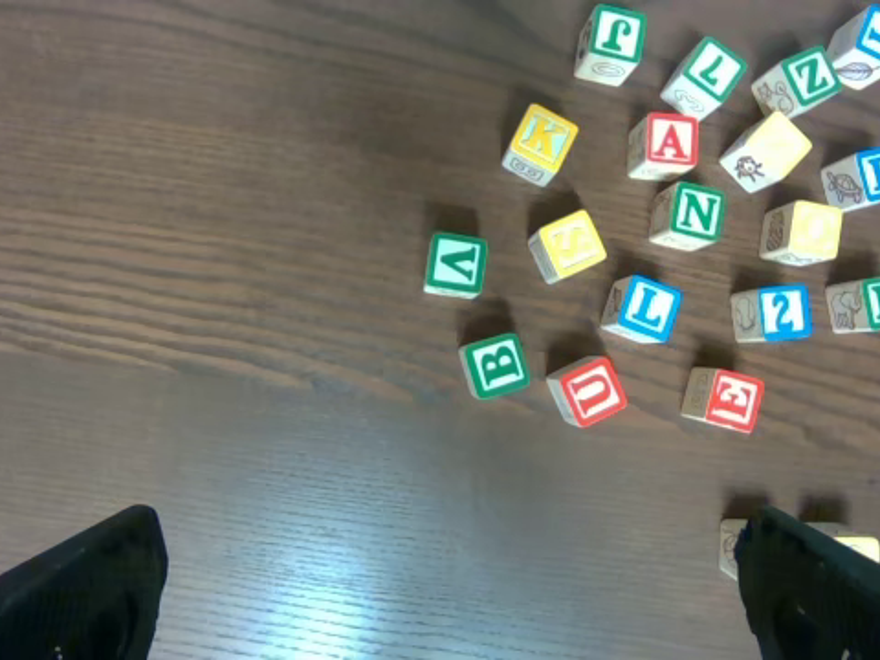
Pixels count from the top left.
Width of the yellow block at (545, 134) please. (Unit: m)
=> 0.031 m
Confirm or deny: the red-lettered cube at (585, 387) is wider than 0.017 m.
=> yes
